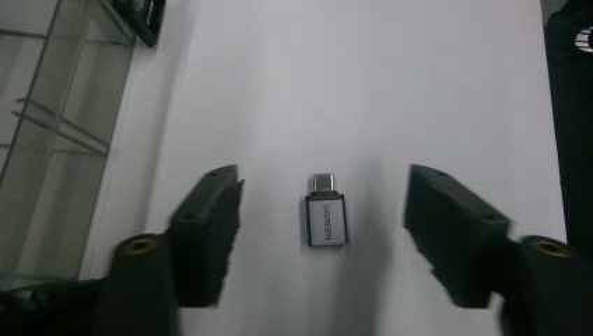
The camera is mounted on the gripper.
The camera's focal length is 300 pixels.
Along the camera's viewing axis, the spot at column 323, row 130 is thirteen centimetres out.
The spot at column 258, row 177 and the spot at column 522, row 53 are thirteen centimetres apart.
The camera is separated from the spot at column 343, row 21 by fourteen centimetres.
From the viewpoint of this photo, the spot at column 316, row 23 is fourteen centimetres away.
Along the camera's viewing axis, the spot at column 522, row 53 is fourteen centimetres out.
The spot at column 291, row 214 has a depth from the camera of twelve centimetres.
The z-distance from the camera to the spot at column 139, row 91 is thirteen centimetres.
